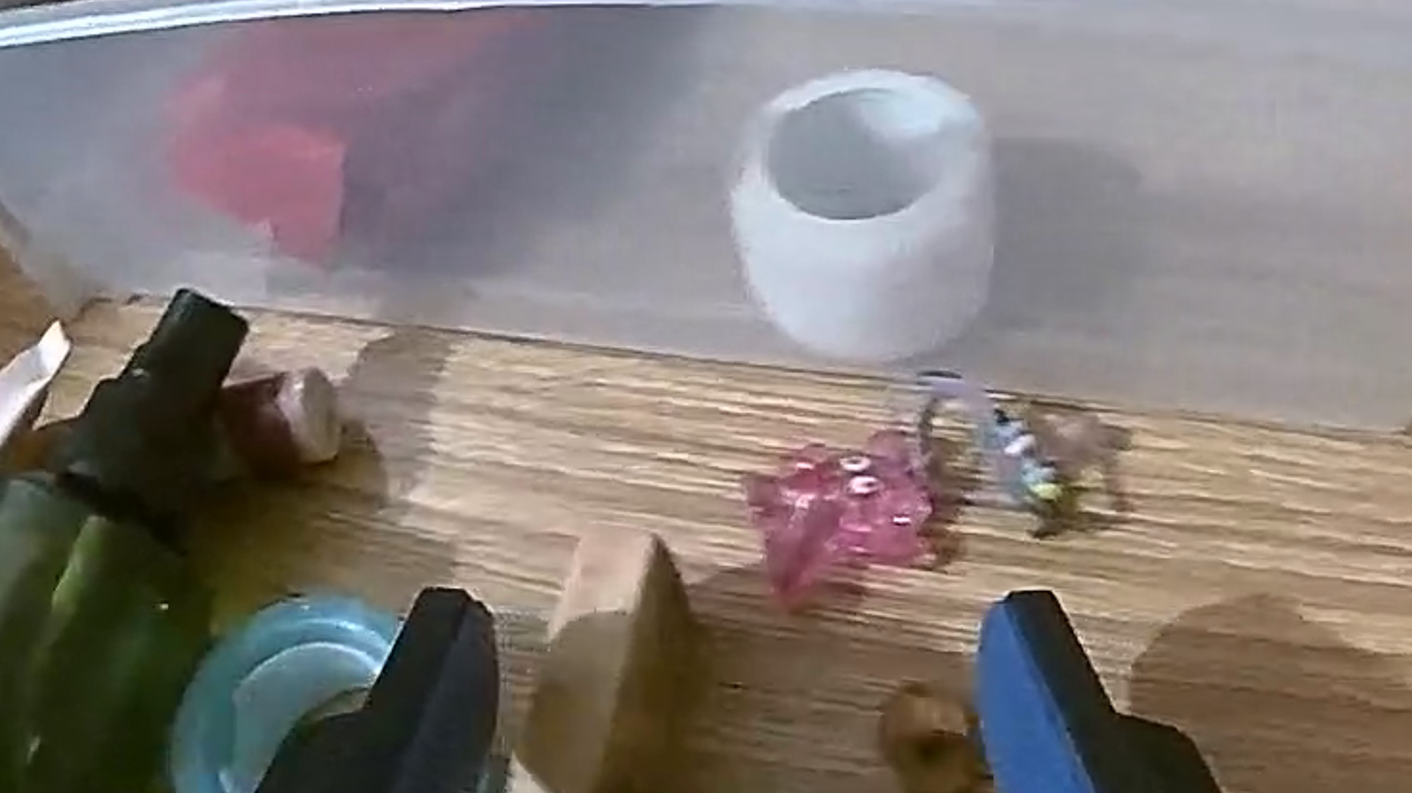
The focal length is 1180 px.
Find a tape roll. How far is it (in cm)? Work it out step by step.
Location: (860, 213)
Edge pixels: (732, 218), (994, 218)
Span in pixels = 994 − 732 = 262 px
True span ≈ 3.3 cm
Distance from the camera = focal length × true span / span in pixels = 1180 × 3.3 / 262 = 14.9 cm
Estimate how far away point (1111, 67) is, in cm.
11.2
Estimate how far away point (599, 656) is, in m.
0.13
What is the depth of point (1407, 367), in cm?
13.8
